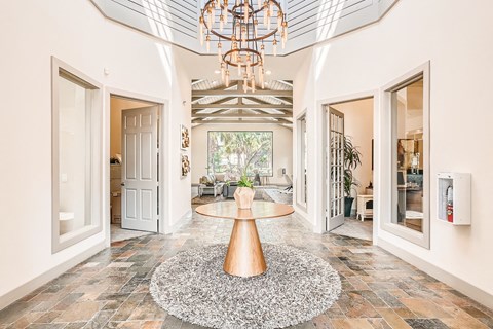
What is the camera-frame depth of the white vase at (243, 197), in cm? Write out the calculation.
Edge pixels: (244, 186), (244, 209)
Physical size across the view: about 25.1 cm
Size in pixels = 209 - 186 = 23 px
Focal length: about 280 px
Distance from the camera = focal length * physical size / size in pixels = 280 * 25.1 / 23 = 305.6 cm
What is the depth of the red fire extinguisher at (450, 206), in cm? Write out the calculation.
Edge pixels: (449, 185), (450, 222)
Physical size across the view: about 35.9 cm
Size in pixels = sqrt((450 - 449)^2 + (222 - 185)^2) = 37 px
Distance from the camera = focal length * physical size / size in pixels = 280 * 35.9 / 37 = 271.7 cm
